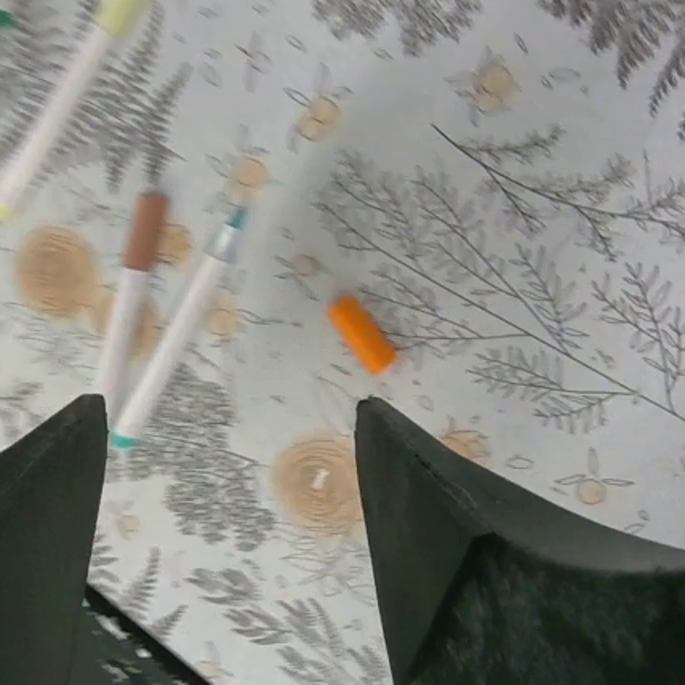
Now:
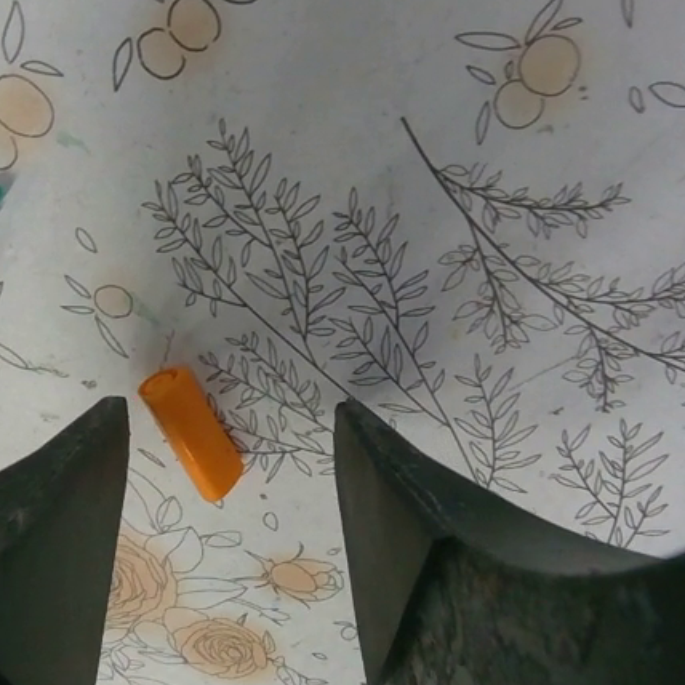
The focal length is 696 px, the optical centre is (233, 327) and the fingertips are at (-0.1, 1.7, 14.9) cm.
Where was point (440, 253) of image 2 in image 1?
[474, 188]
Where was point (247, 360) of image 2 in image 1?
[385, 283]
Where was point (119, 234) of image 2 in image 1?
[303, 225]
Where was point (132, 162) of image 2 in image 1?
[305, 185]
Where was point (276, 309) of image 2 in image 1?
[394, 246]
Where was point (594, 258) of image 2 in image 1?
[561, 167]
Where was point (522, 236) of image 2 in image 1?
[515, 165]
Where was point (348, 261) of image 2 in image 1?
[426, 206]
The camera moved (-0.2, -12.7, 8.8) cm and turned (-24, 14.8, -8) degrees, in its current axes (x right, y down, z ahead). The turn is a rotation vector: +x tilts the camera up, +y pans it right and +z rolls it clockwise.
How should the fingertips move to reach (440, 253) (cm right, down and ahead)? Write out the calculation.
Match in image 1: (474, 188)
Lens distortion: small
Without the rotation = (474, 188) rotated by (24, -14.8, 8) degrees = (349, -114)
Shift in y = -114 - 253 = -367 px
Pixels from centre = -114 - 327 = -441 px
Depth = (focal length * move down - pixels from centre * move ahead) / shift = (696 * (-12.7) - (-441) * 8.8) / (-367) = (-8839.2 - (-3880.8)) / (-367) = -4958.4 / (-367) = 13.5 cm
Right of the camera = (x - centre x) * depth / focal length = (440 - 233) * 13.5 / 696 = 4.0 cm
Down from the camera = (y - centre y) * depth / focal length = (253 - 327) * 13.5 / 696 = -1.4 cm
Offset = (right, down, depth) - fingertips = (4.0, -1.4, 13.5) - (-0.1, 1.7, 14.9) = (4.1, -3.1, -1.4) cm
Between the fingers? no
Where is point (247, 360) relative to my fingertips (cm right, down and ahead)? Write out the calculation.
Match in image 1: (385, 283)
Lens distortion: small
Without the rotation = (385, 283) rotated by (24, -14.8, 8) degrees = (235, -20)
Shift in y = -20 - 360 = -380 px
Pixels from centre = -20 - 327 = -347 px
Depth = (focal length * move down - pixels from centre * move ahead) / shift = (696 * (-12.7) - (-347) * 8.8) / (-380) = (-8839.2 - (-3053.6)) / (-380) = -5785.6 / (-380) = 15.2 cm
Right of the camera = (x - centre x) * depth / focal length = (247 - 233) * 15.2 / 696 = 0.3 cm
Down from the camera = (y - centre y) * depth / focal length = (360 - 327) * 15.2 / 696 = 0.7 cm
Offset = (right, down, depth) - fingertips = (0.3, 0.7, 15.2) - (-0.1, 1.7, 14.9) = (0.4, -1.0, 0.3) cm
Between the fingers? maybe
